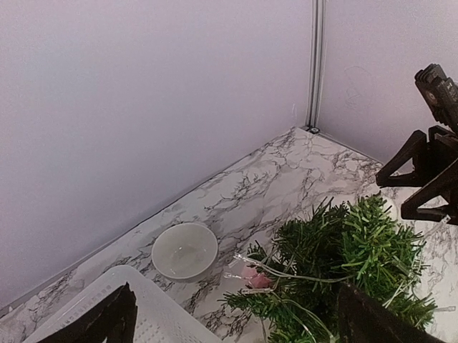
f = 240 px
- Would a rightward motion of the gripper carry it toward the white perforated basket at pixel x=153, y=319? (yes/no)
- no
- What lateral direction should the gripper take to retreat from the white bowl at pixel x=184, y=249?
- right
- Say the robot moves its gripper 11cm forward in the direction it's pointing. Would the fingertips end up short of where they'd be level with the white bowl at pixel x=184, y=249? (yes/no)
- yes
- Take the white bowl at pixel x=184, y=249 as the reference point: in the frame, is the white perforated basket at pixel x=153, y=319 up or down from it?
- down
